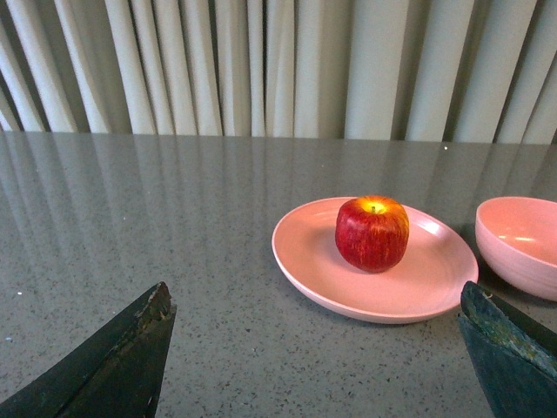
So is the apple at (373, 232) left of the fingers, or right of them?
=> Should be right.
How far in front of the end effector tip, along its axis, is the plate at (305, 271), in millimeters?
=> The plate at (305, 271): 187 mm.
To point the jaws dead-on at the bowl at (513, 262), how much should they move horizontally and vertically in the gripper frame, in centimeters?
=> Aligning the claw with the bowl at (513, 262) in the end effector's frame takes 19.0 cm to the right and 11.1 cm down.
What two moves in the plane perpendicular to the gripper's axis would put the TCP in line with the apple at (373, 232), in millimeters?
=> The alignment correction needed for the apple at (373, 232) in gripper coordinates is 74 mm to the right and 95 mm down.
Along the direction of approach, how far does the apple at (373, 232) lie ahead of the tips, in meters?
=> Looks like 0.175 m.
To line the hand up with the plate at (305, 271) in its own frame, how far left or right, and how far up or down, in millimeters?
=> It's 17 mm to the right and 147 mm down.
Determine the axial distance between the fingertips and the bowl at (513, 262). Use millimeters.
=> Approximately 153 mm.
